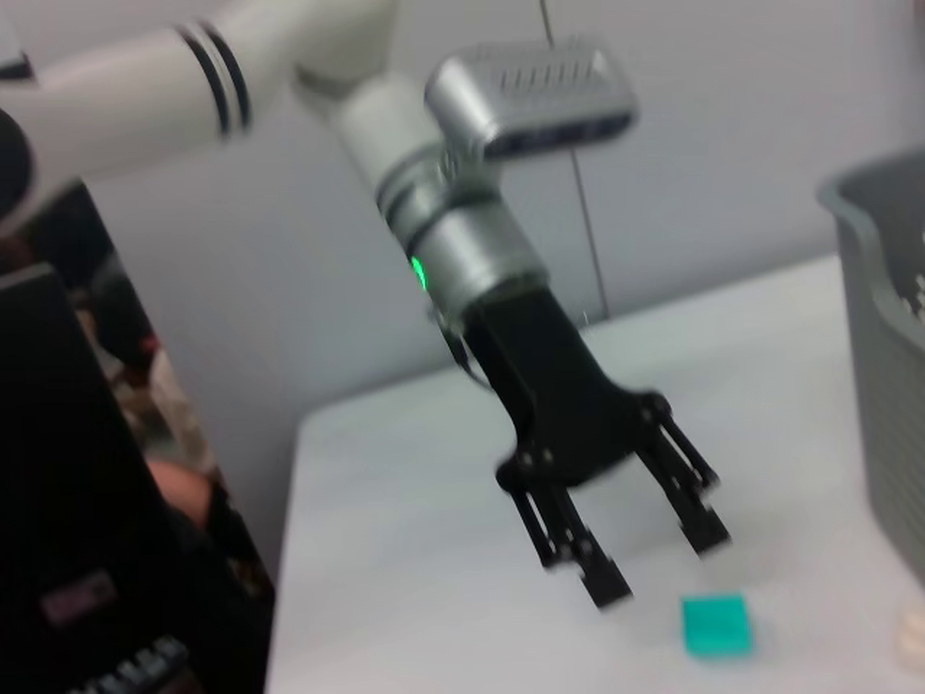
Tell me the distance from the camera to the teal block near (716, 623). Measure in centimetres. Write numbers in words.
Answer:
forty-four centimetres
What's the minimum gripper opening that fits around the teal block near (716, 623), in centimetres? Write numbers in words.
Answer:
three centimetres
